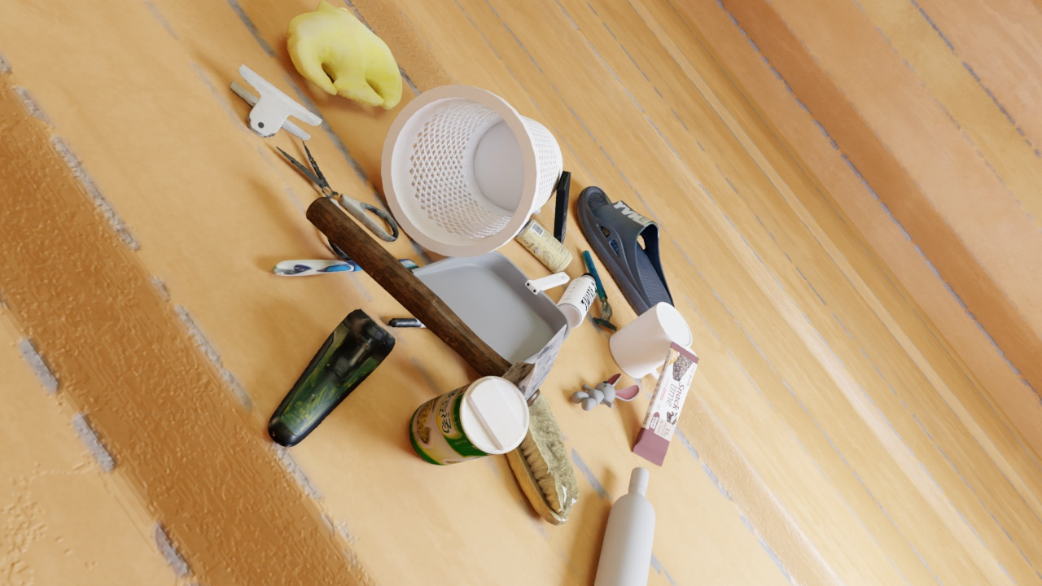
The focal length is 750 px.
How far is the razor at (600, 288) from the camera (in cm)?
111.3
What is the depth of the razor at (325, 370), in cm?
66.0
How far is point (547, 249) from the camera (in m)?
1.037
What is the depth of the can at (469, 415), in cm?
68.5
